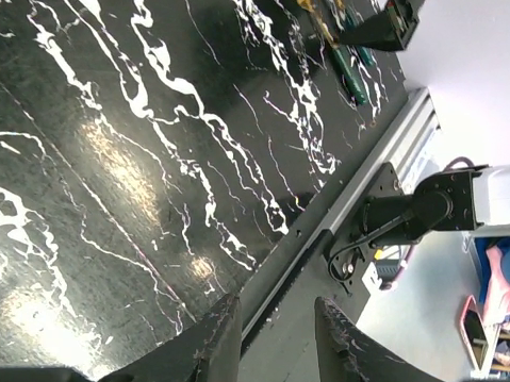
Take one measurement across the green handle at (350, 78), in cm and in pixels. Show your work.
True span: about 7.8 cm
Opposite edges: (336, 47), (363, 103)
Span in the image = sqrt((363 - 336)^2 + (103 - 47)^2) = 62 px
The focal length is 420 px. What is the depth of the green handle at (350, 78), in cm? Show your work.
Distance from the camera = focal length * true span / span in the image = 420 * 7.8 / 62 = 52.8 cm
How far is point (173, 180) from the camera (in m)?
0.339
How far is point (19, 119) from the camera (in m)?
0.259
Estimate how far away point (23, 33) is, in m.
0.262
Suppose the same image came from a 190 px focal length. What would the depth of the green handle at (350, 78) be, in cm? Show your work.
Distance from the camera = focal length * true span / span in the image = 190 * 7.8 / 62 = 23.9 cm
